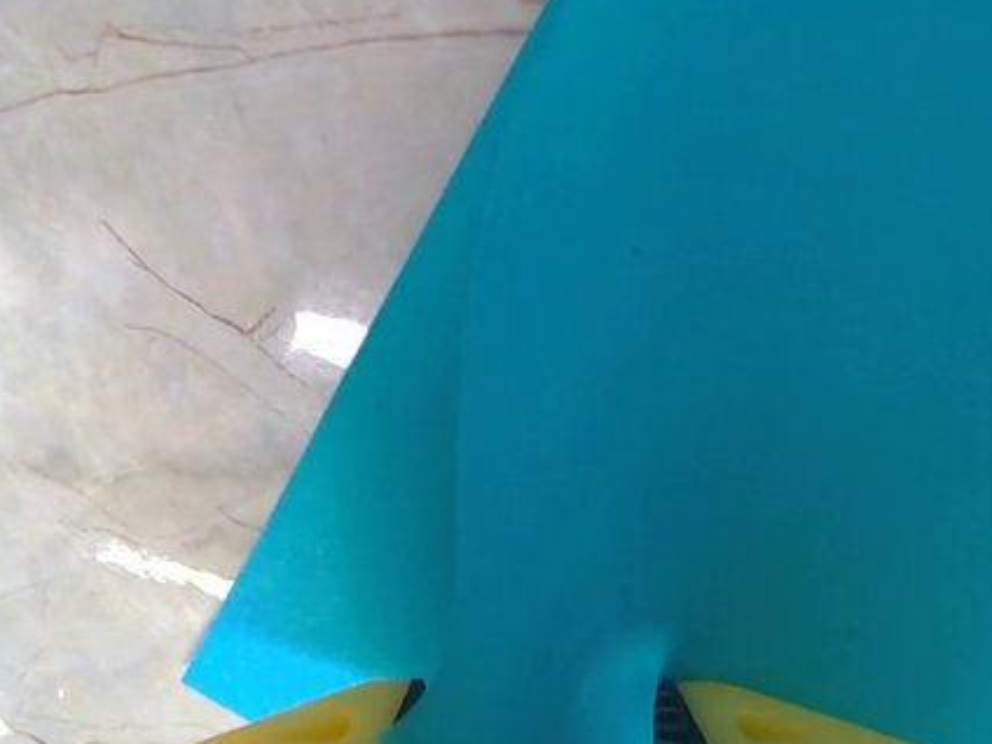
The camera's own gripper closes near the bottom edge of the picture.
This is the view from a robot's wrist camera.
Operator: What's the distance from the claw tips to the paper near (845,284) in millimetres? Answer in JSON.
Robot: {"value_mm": 53}
